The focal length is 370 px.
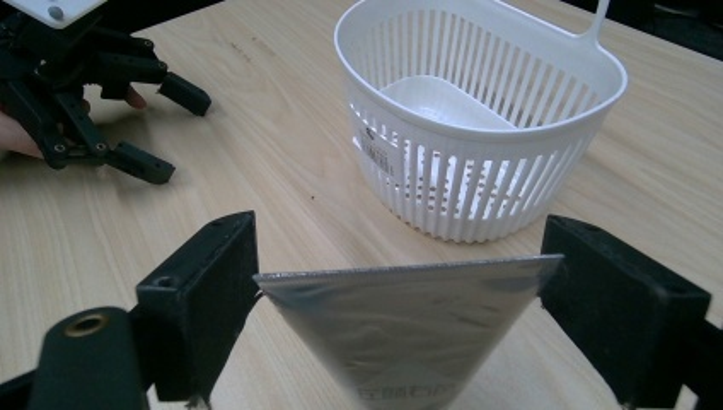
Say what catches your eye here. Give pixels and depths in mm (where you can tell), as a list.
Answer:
- white slotted basket [476, 128]
- silver foil pouch [410, 328]: 72 mm

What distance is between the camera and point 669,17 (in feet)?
5.12

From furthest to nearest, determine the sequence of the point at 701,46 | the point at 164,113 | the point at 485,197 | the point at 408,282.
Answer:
the point at 701,46, the point at 164,113, the point at 485,197, the point at 408,282

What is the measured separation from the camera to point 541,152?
16.8cm

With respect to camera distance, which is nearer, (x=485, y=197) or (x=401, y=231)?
(x=485, y=197)

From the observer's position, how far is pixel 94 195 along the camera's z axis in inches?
11.33

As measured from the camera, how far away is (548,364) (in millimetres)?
193

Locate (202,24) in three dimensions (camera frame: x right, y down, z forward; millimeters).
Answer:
(-192, -217, 445)

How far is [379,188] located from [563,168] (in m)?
0.11

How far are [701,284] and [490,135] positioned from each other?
0.17 metres

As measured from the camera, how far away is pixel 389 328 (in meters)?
0.07

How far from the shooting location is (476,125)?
285 mm

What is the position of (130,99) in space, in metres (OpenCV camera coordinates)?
(-0.203, -0.092, 0.324)

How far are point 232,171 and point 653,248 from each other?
29.7 centimetres

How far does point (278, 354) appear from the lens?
0.21 metres

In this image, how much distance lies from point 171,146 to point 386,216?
19.9 cm

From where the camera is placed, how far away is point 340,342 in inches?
2.92

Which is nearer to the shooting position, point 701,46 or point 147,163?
point 147,163
